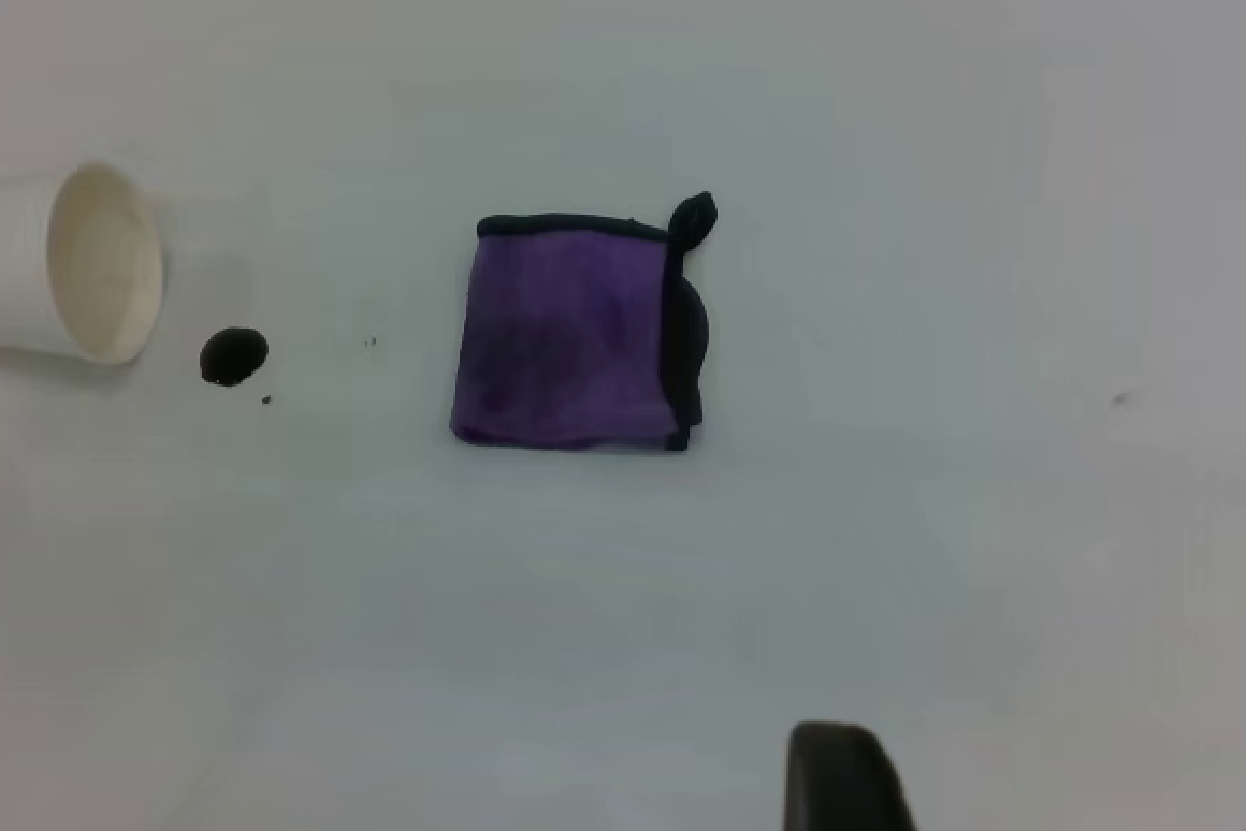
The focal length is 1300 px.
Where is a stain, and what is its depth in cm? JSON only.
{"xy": [233, 355], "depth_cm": 61.0}
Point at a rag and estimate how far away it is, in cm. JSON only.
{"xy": [574, 336], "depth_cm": 58.6}
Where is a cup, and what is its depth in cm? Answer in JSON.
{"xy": [33, 263], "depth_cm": 56.0}
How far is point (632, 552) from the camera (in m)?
0.539
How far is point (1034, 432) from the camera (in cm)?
55.4
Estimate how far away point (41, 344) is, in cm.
58.1
